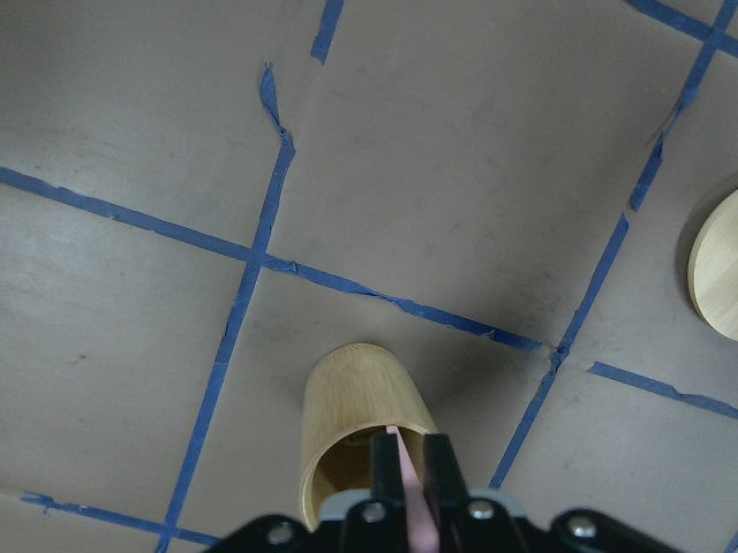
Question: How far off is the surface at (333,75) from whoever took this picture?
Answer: ~0.334m

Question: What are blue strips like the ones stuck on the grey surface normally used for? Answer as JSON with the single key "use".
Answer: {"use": "masking or marking out areas on surfaces"}

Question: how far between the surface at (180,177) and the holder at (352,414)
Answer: ~0.187m

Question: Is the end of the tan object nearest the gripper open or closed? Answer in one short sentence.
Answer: The end nearest the gripper is open.

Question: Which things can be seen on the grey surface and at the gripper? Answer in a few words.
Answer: Tan cup, pale round piece, blue tape, pink stick, black gripper

